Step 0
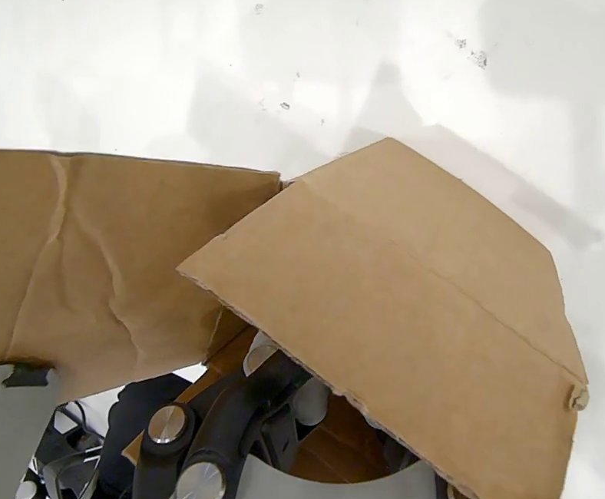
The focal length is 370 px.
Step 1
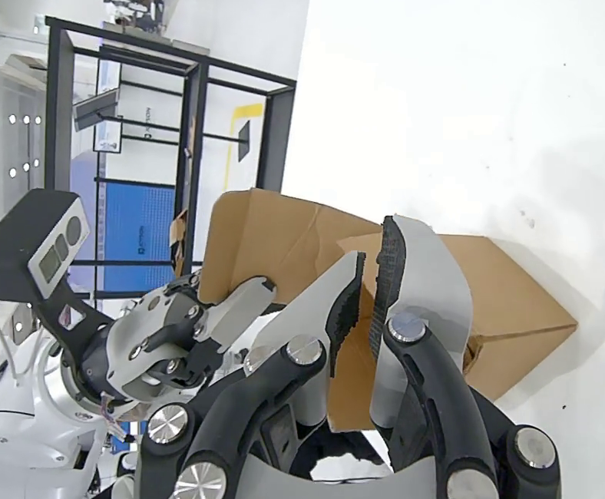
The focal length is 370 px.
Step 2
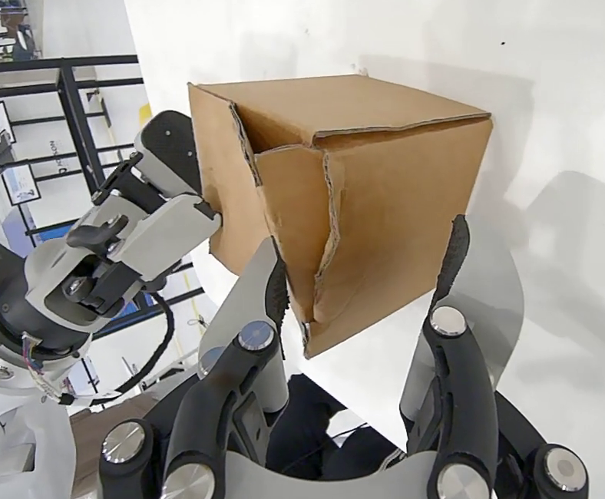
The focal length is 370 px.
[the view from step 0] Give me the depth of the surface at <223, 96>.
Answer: The camera sees the surface at <223, 96> at a depth of 18.9 centimeters.
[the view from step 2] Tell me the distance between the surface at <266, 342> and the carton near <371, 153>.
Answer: The 3D distance between the surface at <266, 342> and the carton near <371, 153> comes to 5.9 centimeters.
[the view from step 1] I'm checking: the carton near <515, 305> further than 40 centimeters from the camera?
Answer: Nope.
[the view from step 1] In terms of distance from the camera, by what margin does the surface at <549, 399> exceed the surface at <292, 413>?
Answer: The surface at <549, 399> sits deeper in the scene than the surface at <292, 413>, by 11.2 centimeters.
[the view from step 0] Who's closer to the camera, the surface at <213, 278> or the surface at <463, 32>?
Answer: Between the surface at <213, 278> and the surface at <463, 32>, the one more in the foreground is the surface at <213, 278>.
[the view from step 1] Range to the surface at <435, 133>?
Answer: Measured from the camera, the surface at <435, 133> is 28.4 centimeters away.
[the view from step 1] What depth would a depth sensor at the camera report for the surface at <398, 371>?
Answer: Looking through the camera, the surface at <398, 371> is about 8.2 centimeters away.
